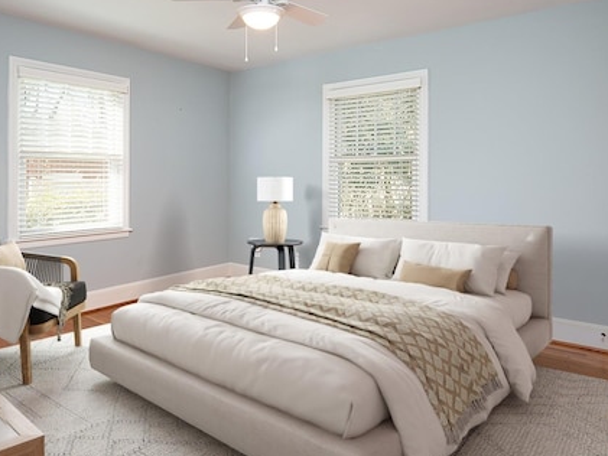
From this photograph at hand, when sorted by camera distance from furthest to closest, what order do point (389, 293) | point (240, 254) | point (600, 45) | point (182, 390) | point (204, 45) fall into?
point (240, 254)
point (204, 45)
point (600, 45)
point (389, 293)
point (182, 390)

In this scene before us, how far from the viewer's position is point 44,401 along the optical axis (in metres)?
2.74

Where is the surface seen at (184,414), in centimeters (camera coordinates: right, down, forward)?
(-55, 86, 236)

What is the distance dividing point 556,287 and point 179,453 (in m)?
3.15

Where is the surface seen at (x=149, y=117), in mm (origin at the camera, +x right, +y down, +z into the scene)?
(-1581, -1124, 5296)

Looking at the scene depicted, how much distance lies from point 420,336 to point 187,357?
107 centimetres

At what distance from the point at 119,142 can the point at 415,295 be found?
3374mm

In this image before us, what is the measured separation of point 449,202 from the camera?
4.63m

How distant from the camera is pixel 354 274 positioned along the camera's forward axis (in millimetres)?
3855

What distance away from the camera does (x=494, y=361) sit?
2.59 metres

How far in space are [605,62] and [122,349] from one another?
12.4 feet

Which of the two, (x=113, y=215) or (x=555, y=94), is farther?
(x=113, y=215)

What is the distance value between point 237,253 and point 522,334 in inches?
144

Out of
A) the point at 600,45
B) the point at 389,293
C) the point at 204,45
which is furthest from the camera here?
the point at 204,45

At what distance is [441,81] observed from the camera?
182 inches

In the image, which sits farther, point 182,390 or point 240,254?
point 240,254

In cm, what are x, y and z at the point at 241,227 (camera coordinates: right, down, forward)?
(-74, -1, 617)

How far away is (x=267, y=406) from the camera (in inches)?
81.7

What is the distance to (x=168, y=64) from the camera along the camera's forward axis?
545 centimetres

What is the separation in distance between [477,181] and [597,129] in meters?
0.93

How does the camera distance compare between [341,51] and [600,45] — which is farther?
[341,51]

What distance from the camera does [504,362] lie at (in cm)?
269

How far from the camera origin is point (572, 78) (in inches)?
157
